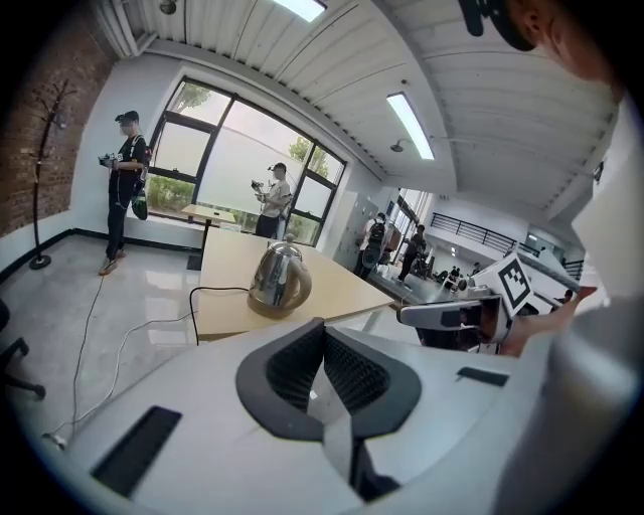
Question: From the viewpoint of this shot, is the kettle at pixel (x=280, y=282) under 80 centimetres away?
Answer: yes

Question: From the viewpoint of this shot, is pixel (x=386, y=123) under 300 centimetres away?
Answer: yes

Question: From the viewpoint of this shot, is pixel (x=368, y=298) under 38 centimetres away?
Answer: no

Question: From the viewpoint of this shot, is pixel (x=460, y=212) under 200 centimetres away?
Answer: no

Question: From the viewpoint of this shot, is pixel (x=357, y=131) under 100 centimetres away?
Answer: no

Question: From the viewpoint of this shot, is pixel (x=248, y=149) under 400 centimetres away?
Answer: yes

